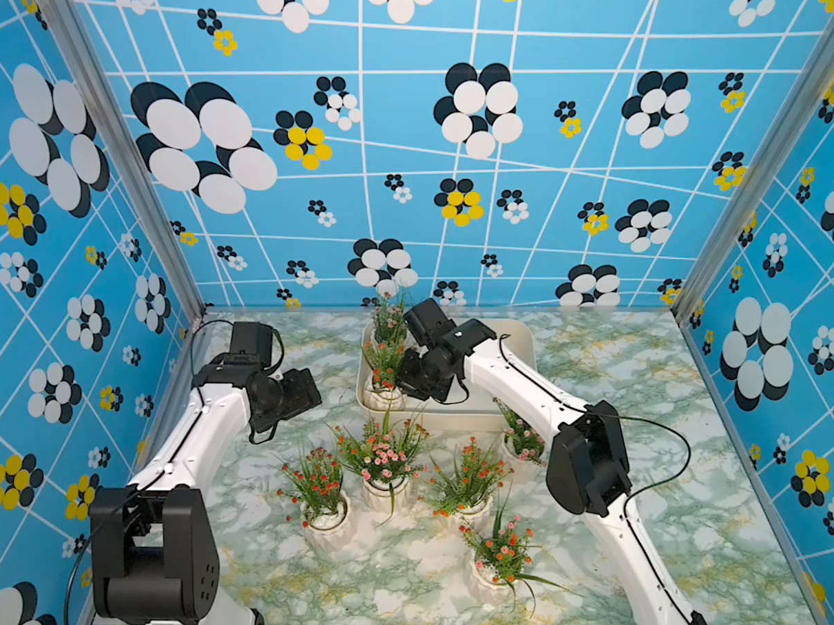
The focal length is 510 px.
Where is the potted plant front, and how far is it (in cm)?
(501, 557), 70.7 cm
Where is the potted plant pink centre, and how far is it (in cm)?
(383, 456), 80.8 cm
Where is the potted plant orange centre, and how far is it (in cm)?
(466, 491), 82.0 cm
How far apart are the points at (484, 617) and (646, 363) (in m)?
0.652
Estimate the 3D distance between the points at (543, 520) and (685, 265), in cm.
69.3
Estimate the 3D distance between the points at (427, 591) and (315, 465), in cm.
27.6
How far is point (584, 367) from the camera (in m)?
1.116
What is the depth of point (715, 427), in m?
1.030
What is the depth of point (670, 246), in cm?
112.5
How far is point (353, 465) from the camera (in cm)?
84.5
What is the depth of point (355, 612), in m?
0.810
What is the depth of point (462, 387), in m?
0.839
